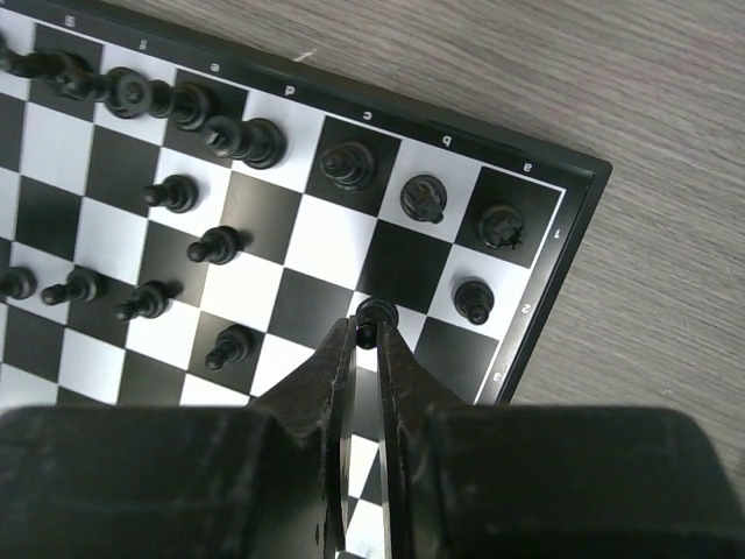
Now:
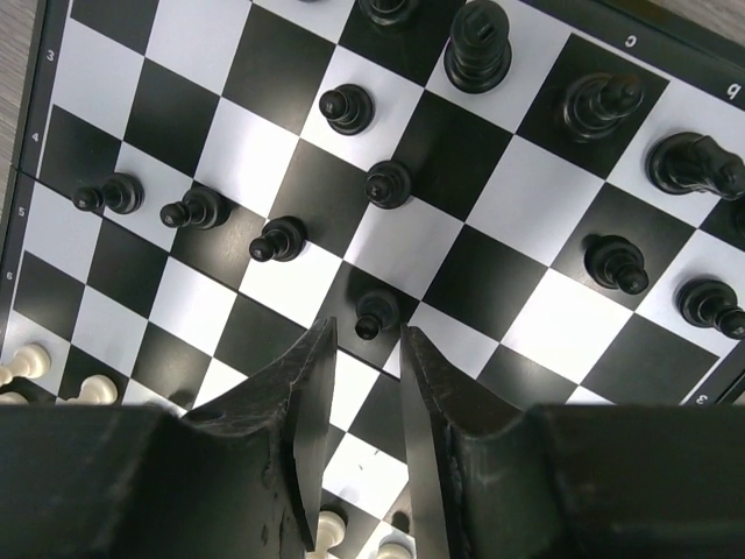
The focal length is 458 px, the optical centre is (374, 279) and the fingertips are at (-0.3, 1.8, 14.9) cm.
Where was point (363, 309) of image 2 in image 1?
[218, 346]
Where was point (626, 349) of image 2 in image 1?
[430, 346]
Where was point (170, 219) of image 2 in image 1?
[50, 298]
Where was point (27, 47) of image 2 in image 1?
out of view
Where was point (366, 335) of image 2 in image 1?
[213, 368]
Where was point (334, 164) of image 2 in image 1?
[179, 236]
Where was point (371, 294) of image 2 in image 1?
[225, 333]
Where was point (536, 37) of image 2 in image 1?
[302, 121]
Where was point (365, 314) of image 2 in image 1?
[215, 351]
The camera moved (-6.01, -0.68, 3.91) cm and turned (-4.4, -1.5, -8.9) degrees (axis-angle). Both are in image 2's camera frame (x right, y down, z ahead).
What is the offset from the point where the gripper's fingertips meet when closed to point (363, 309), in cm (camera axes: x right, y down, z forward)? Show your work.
Same point in image 1: (218, 346)
Lens distortion: small
With the camera's turn undone = (218, 346) rotated by (4.4, 1.5, 8.9) degrees = (227, 287)
Disparity in x = 227 - 363 = -136 px
Pixels from centre = 227 - 374 = -147 px
Depth = (focal length * move right - pixels from centre * move ahead) / disparity = (458 * (-6.01) - (-147) * 3.91) / (-136) = (-2752.58 - (-574.77)) / (-136) = -2177.81 / (-136) = 16.0 cm
Right of the camera = (x - centre x) * depth / focal length = (363 - 374) * 16.0 / 458 = -0.4 cm
Down from the camera = (y - centre y) * depth / focal length = (309 - 279) * 16.0 / 458 = 1.0 cm
Offset = (right, down, depth) - fingertips = (-0.4, 1.0, 16.0) - (-0.3, 1.8, 14.9) = (-0.1, -0.8, 1.1) cm
Between the fingers? maybe
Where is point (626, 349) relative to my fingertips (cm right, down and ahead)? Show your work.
Same point in image 1: (430, 346)
Lens distortion: small
With the camera's turn undone = (430, 346) rotated by (4.4, 1.5, 8.9) degrees = (433, 319)
Disparity in x = 433 - 626 = -193 px
Pixels from centre = 433 - 374 = 59 px
Depth = (focal length * move right - pixels from centre * move ahead) / disparity = (458 * (-6.01) - 59 * 3.91) / (-193) = (-2752.58 - 230.69) / (-193) = -2983.27 / (-193) = 15.5 cm
Right of the camera = (x - centre x) * depth / focal length = (626 - 374) * 15.5 / 458 = 8.5 cm
Down from the camera = (y - centre y) * depth / focal length = (349 - 279) * 15.5 / 458 = 2.4 cm
Offset = (right, down, depth) - fingertips = (8.5, 2.4, 15.5) - (-0.3, 1.8, 14.9) = (8.8, 0.6, 0.6) cm
Between the fingers? no
